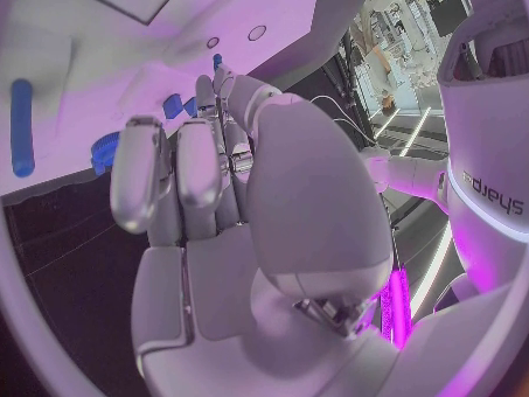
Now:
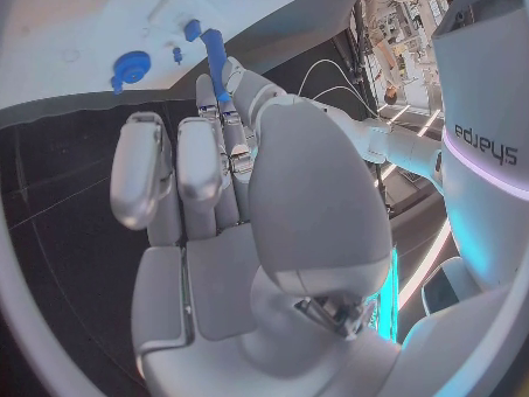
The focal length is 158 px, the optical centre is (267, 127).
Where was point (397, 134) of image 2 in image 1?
[397, 160]
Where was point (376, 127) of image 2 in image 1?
[376, 157]
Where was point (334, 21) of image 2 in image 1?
[324, 52]
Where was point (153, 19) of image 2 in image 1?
[125, 103]
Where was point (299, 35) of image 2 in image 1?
[289, 73]
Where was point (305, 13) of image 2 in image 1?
[296, 54]
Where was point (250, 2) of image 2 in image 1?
[236, 62]
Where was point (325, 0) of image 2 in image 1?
[316, 38]
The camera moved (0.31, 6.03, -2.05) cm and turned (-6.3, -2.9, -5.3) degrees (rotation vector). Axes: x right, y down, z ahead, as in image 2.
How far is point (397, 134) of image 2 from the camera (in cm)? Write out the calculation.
Same point in image 1: (397, 160)
Lens distortion: too large to triangulate
Depth by eye: about 38.1 cm
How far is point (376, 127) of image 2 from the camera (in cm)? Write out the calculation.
Same point in image 1: (376, 157)
Lens distortion: too large to triangulate
Depth by eye: about 42.0 cm
